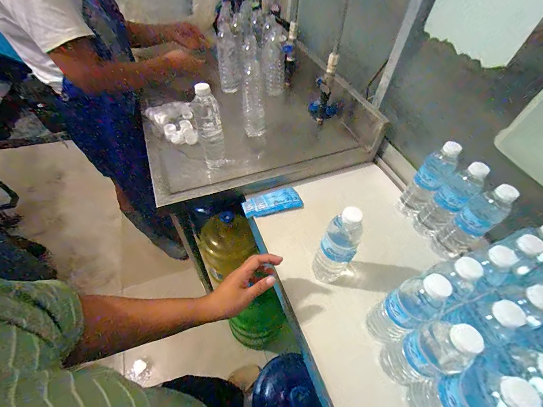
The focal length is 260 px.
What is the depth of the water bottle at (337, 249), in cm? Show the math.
Endpoints: (357, 207), (320, 281)
Real size ≈ 15.3 cm
Size in pixels = √((357 − 320)² + (281 − 207)²) = 83 px
Depth = focal length × real size ÷ size in pixels = 260 × 15.3 ÷ 83 = 47.9 cm
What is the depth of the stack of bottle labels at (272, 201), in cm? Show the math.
Endpoints: (243, 209), (299, 196)
Real size ≈ 15.1 cm
Size in pixels = √((299 − 243)² + (209 − 196)²) = 57 px
Depth = focal length × real size ÷ size in pixels = 260 × 15.1 ÷ 57 = 68.9 cm
